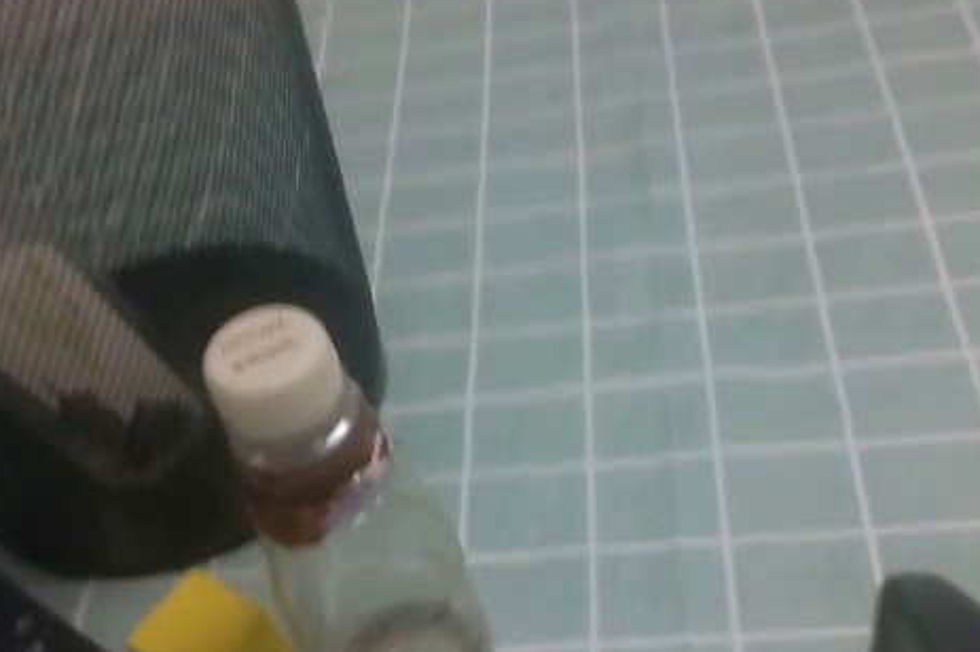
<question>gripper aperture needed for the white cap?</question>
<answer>1.3 inches</answer>
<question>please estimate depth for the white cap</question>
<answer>12.5 inches</answer>
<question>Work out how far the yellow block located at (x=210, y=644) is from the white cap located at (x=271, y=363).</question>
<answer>5.5 inches</answer>
